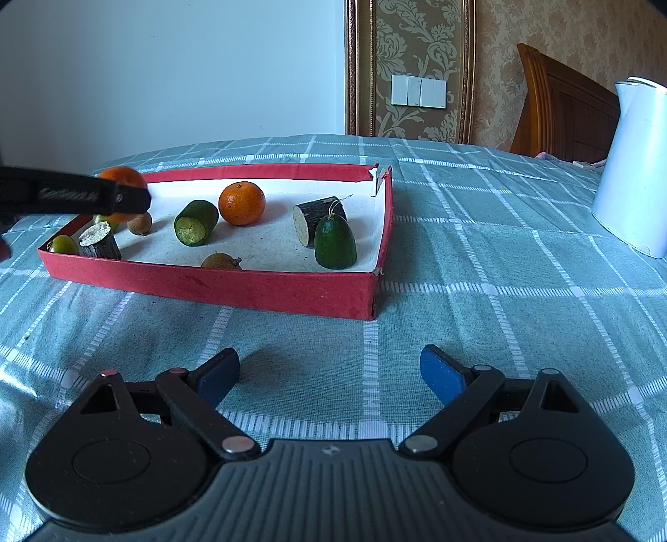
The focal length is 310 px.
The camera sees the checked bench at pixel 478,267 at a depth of 22 cm.
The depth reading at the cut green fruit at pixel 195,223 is 24 cm.
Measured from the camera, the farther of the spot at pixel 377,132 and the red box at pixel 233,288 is the spot at pixel 377,132.
